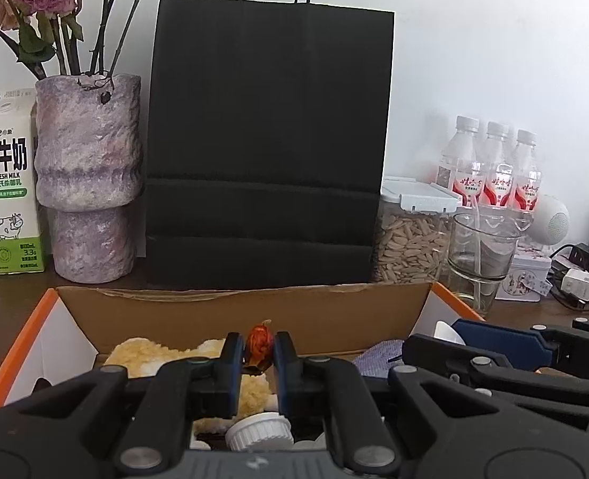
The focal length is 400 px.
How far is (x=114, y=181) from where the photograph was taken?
1.281 ft

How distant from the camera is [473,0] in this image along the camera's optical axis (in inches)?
18.46

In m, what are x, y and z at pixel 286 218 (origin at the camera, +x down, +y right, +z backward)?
(-0.023, -0.008, -0.425)

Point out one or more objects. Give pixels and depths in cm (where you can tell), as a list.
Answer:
- open cardboard box (241, 308): 30.4 cm
- yellow plush (151, 353): 20.5 cm
- empty glass (483, 255)
- small orange rosebud (259, 349): 13.9 cm
- black paper bag (267, 143): 40.0 cm
- milk carton (10, 183): 37.9 cm

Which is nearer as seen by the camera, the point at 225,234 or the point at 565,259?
the point at 225,234

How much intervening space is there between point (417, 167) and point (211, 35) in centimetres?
33.6

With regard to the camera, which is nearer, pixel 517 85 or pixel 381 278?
pixel 381 278

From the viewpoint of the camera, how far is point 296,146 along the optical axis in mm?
403

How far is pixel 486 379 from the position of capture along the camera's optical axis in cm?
11.8

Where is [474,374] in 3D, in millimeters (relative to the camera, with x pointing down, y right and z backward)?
(47, 65, -125)

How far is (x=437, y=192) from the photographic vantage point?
46.6cm

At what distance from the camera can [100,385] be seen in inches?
3.07

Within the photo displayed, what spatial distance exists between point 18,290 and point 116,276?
12.5cm

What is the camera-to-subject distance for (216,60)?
36.9 centimetres

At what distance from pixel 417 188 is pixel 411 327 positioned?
0.203 meters

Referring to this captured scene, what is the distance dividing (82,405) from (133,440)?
0.71 inches

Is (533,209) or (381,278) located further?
(533,209)

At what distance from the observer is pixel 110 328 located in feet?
0.935
